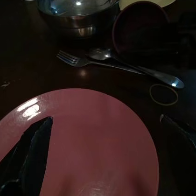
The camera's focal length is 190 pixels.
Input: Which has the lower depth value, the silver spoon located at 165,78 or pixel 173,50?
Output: Pixel 173,50
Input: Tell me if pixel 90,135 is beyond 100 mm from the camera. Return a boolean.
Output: True
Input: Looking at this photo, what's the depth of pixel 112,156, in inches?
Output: 8.8 in
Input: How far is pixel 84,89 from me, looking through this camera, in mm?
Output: 275 mm
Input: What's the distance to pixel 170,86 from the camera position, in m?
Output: 0.293 m
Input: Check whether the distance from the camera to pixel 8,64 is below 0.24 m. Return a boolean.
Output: False
